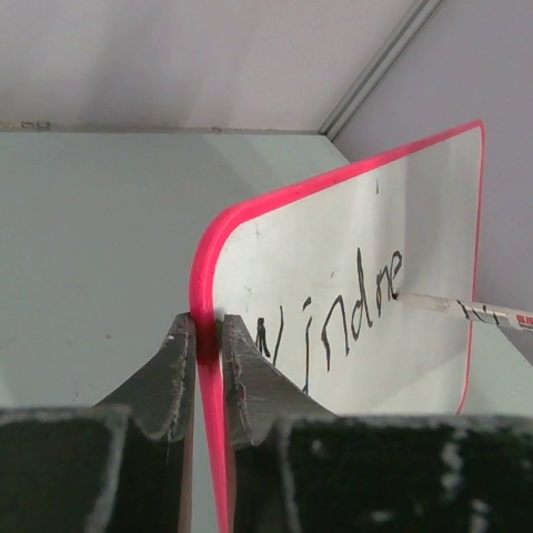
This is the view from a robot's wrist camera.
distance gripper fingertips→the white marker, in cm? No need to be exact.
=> 19 cm.
